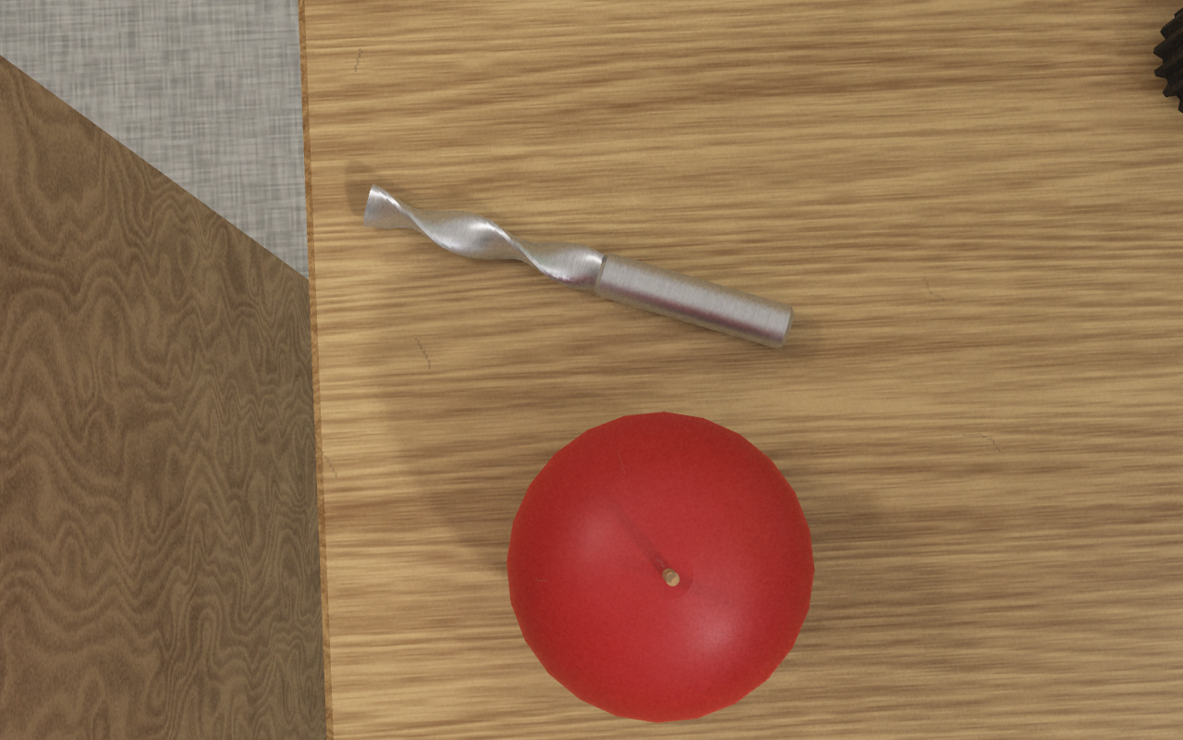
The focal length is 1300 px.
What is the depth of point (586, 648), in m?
0.248
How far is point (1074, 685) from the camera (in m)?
0.300
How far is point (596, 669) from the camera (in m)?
0.250
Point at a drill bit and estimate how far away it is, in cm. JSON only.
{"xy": [594, 271], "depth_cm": 29.9}
